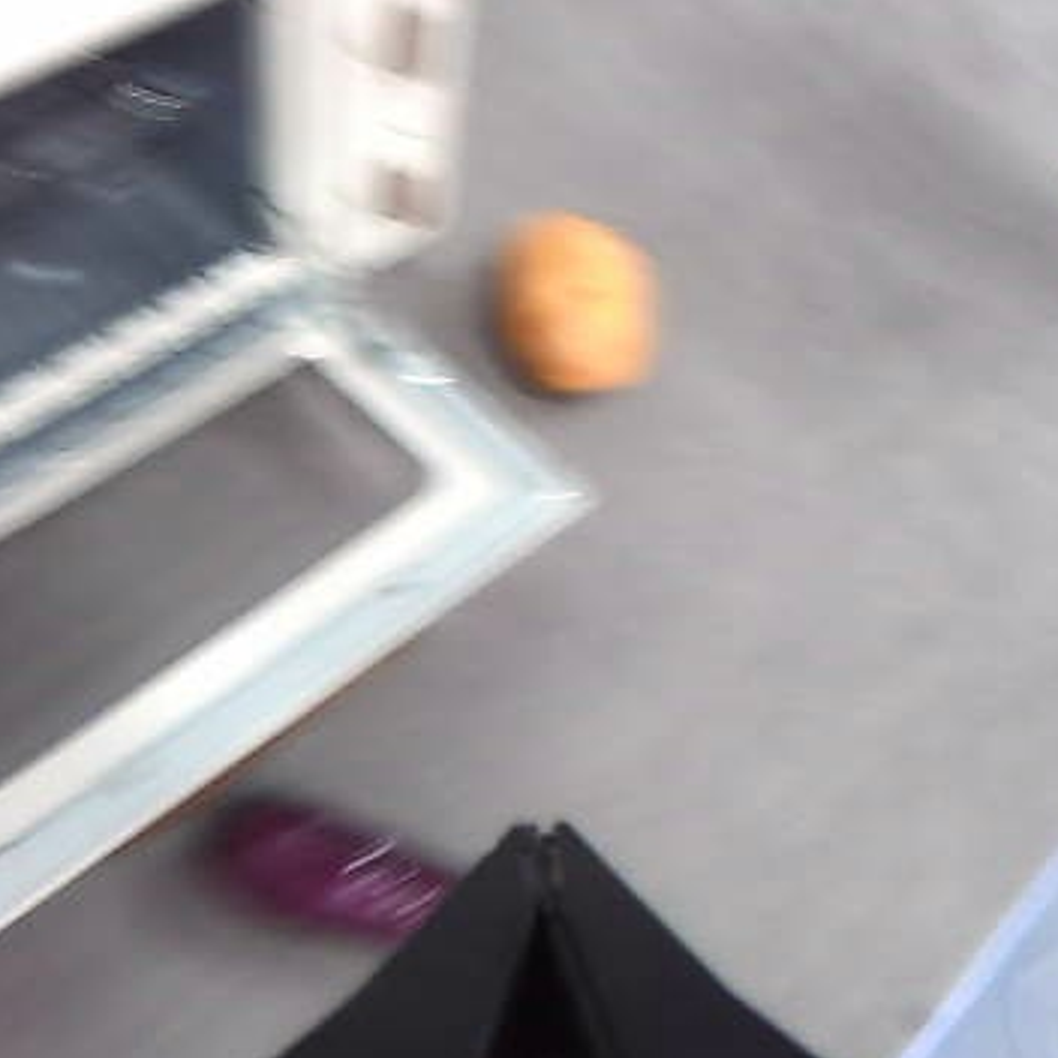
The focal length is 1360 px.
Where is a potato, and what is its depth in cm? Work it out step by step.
Pixel: (575, 299)
Edges: (575, 214), (575, 395)
Apparent size = 395 - 214 = 181 px
Actual size ~ 8.1 cm
Depth = focal length * actual size / apparent size = 1360 * 8.1 / 181 = 60.9 cm
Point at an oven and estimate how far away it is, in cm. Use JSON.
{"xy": [368, 79], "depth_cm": 51.4}
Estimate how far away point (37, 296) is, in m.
0.57
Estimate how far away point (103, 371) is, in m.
0.54
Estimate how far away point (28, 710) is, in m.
0.51
